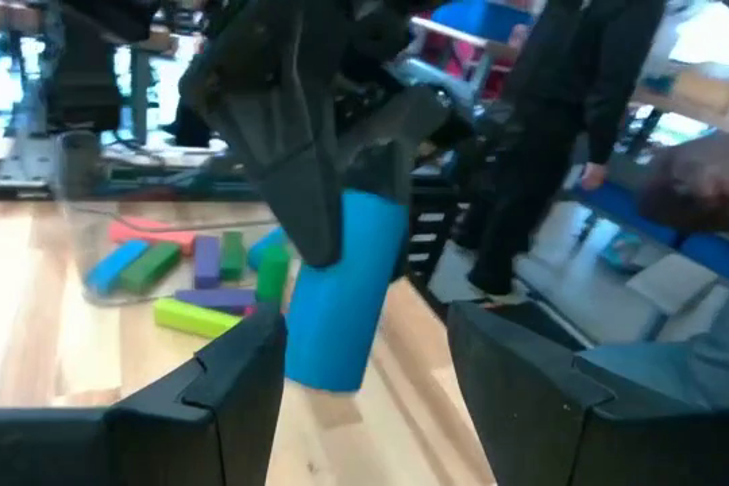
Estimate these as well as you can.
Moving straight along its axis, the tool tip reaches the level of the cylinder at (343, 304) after 2.0 cm.
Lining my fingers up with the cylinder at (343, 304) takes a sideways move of 0.5 cm left.
